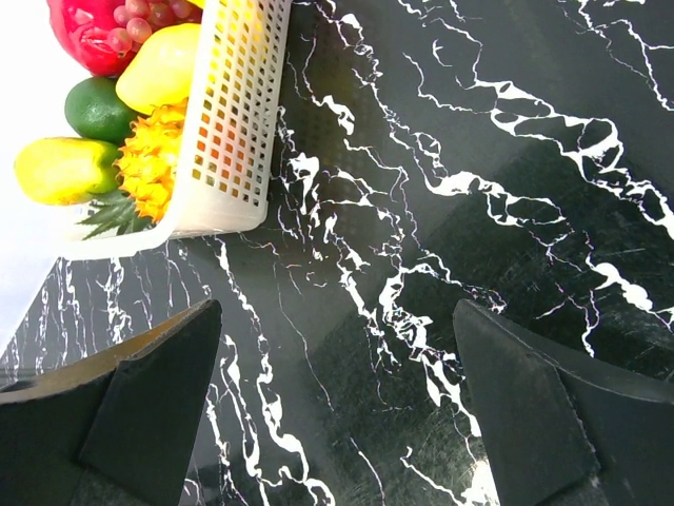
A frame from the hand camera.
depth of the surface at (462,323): 14.3 cm.
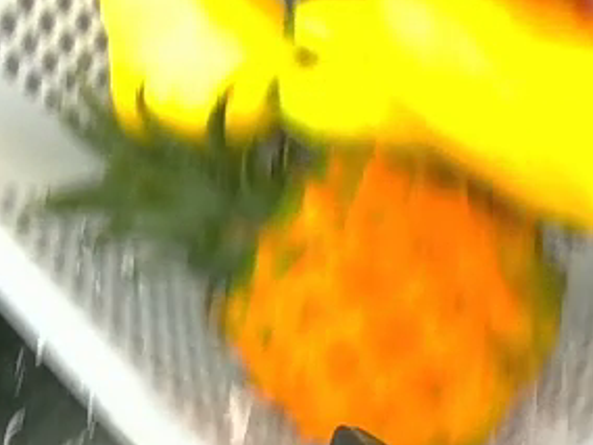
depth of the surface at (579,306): 31.9 cm.
